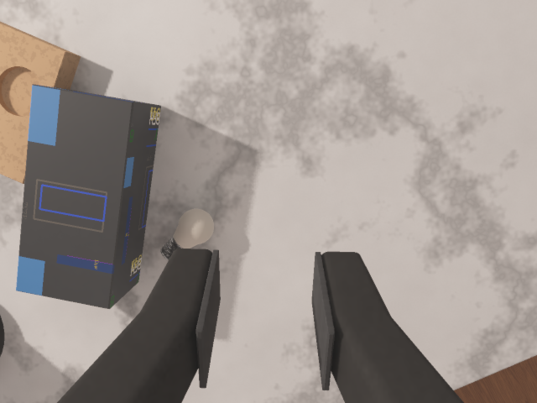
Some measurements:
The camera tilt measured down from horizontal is 80°.
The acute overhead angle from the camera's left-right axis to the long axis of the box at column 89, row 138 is 80°.
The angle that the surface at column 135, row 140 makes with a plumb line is 0°.
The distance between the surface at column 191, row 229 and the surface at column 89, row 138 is 8cm.
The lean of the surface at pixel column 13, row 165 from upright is 90°.
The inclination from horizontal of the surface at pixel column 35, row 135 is 0°.
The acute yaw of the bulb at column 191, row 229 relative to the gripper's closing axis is 47°.
